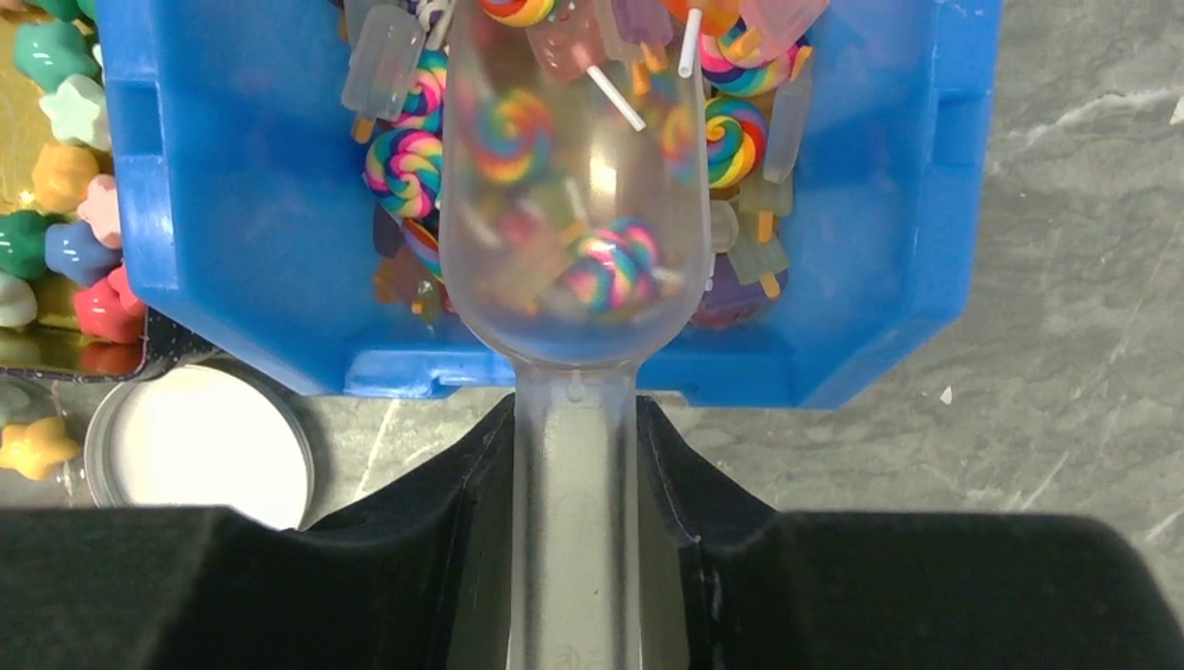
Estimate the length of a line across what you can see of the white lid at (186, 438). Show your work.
True span ≈ 7.9 cm
Endpoints: (110, 426), (306, 458)
Span in the image = √((306 - 110)² + (458 - 426)²) = 199 px
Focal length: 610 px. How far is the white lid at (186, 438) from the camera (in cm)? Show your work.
Distance from the camera = focal length · true span / span in the image = 610 · 7.9 / 199 = 24.2 cm
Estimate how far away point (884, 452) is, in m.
0.23
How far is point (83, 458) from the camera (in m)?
0.24
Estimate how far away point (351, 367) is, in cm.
17.0
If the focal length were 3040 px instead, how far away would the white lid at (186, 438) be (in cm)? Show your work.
Distance from the camera = focal length · true span / span in the image = 3040 · 7.9 / 199 = 120.7 cm
